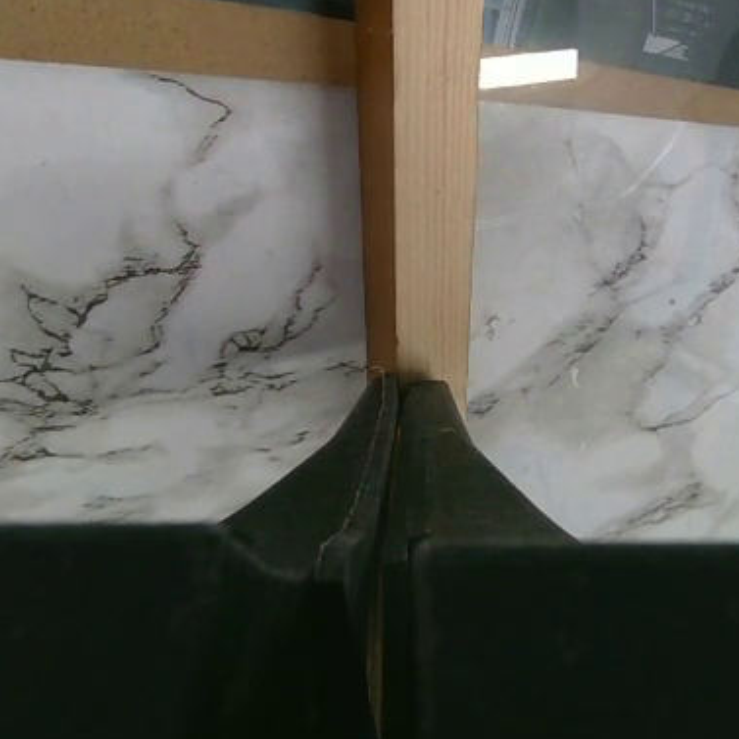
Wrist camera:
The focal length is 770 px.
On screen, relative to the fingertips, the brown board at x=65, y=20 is higher.
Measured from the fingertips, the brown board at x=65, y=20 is 9 centimetres away.
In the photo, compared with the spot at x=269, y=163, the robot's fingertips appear lower.
